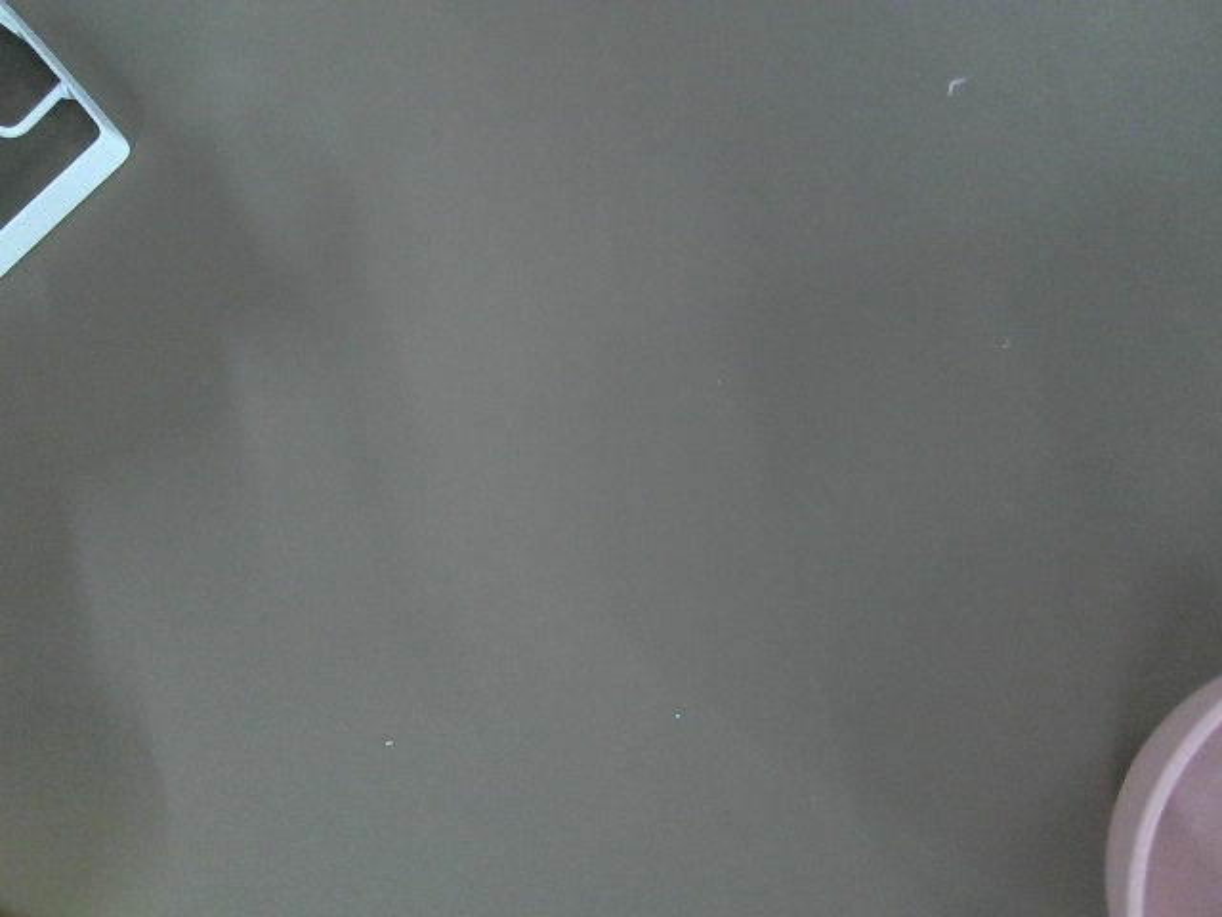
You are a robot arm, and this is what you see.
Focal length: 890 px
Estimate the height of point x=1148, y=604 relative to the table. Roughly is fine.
~0 in
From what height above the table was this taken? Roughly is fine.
~11 in
